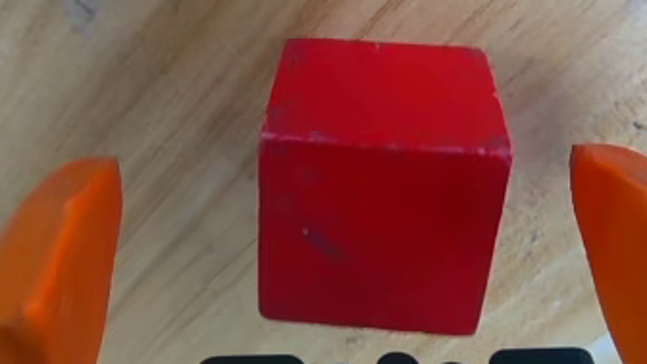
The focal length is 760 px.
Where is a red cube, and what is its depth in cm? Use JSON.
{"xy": [384, 182], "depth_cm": 12.1}
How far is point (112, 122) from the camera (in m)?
0.17
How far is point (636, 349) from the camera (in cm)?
11.4
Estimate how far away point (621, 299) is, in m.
0.12
